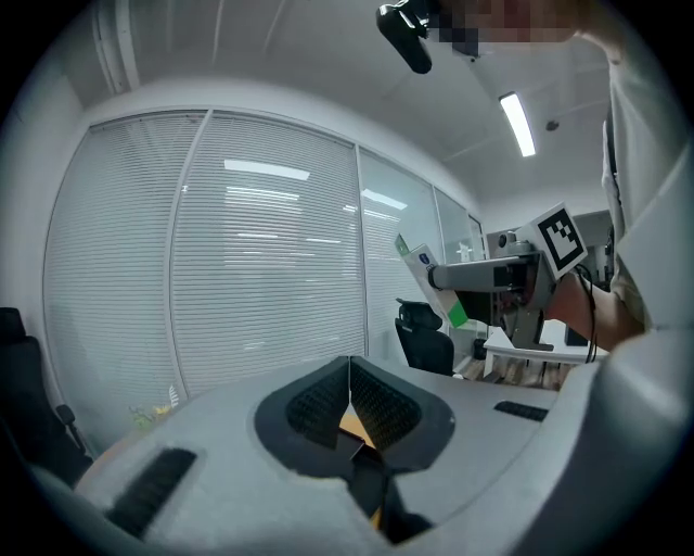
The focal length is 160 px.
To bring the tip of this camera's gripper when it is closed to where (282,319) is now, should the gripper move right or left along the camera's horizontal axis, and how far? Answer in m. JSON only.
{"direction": "left", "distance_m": 0.349}

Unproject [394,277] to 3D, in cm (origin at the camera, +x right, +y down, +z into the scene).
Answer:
(35.4, 0.8, 122.3)

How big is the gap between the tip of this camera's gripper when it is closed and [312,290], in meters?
0.82

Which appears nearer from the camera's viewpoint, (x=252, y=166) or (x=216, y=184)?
(x=216, y=184)

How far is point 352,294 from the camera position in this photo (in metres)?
1.03

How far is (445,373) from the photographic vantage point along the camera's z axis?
27.70 inches

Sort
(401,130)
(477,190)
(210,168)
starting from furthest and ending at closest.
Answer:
(477,190) → (401,130) → (210,168)

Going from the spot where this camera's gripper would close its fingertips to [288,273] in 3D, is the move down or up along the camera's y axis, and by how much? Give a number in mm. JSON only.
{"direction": "up", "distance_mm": 71}

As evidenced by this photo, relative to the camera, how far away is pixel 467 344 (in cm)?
201.6

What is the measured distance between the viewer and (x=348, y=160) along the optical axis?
1095 mm

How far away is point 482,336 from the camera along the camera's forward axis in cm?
222.2

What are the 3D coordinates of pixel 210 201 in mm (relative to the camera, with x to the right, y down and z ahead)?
(-694, -381, 643)

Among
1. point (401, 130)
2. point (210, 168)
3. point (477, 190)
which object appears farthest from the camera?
point (477, 190)

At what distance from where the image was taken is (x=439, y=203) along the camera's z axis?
1729 millimetres

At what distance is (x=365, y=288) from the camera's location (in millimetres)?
1070

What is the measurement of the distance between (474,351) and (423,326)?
7.416ft

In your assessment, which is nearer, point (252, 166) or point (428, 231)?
point (252, 166)

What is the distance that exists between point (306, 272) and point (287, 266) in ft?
0.35

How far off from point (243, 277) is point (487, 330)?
333.3 centimetres

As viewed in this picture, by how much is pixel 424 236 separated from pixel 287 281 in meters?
1.31

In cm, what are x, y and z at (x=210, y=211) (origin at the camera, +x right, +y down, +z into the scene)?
(-68.4, -32.6, 64.5)

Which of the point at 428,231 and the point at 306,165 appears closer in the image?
the point at 306,165

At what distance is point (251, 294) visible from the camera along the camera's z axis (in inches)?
29.02

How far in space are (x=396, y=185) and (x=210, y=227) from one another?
4.702ft

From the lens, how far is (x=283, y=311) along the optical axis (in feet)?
2.66

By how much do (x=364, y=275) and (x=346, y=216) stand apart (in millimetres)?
408

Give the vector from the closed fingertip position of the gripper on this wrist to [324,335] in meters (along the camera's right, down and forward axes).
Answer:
(-0.142, 0.287, 0.804)
